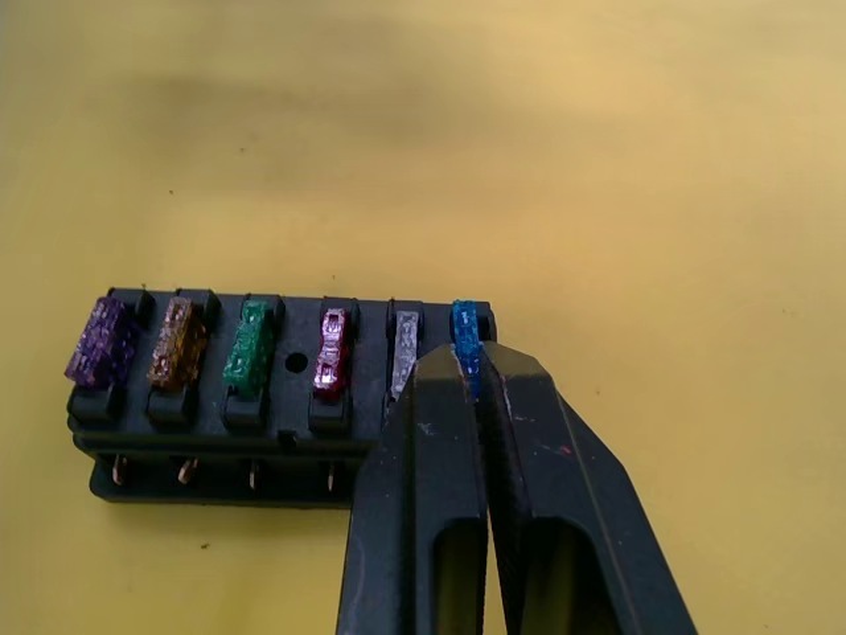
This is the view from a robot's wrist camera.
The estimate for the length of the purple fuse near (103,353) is 20 mm.
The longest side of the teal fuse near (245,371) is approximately 21 mm.
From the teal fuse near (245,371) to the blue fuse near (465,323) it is 48 mm.
